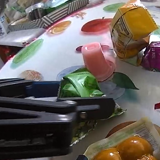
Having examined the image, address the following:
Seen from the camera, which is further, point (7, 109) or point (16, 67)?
point (16, 67)

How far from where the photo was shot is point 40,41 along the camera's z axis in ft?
1.246

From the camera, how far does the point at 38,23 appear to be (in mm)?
495

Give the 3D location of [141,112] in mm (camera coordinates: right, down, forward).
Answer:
(63, 33, 146)

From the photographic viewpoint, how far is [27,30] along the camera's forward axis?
0.554 meters

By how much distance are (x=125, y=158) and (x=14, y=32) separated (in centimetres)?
69.0

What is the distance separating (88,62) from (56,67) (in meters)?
0.082

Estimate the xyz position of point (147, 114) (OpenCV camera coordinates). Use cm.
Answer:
(6.8, 3.4, 14.3)

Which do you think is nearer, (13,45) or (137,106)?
(137,106)

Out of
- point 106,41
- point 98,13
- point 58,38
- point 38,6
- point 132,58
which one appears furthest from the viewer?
point 38,6

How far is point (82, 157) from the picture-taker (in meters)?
0.102

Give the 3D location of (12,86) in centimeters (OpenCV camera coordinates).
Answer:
(-7.0, 0.3, 14.7)

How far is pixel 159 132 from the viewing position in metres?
0.121

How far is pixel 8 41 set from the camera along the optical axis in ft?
1.901

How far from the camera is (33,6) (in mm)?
511

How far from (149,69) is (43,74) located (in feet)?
0.547

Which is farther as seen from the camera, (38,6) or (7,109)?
(38,6)

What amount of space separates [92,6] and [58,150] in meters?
0.497

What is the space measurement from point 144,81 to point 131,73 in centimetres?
2.4

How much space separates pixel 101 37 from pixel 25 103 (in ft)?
0.778

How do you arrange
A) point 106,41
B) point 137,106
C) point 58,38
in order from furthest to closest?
1. point 58,38
2. point 106,41
3. point 137,106

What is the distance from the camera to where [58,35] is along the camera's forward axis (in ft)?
1.206

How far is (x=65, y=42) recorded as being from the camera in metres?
0.323
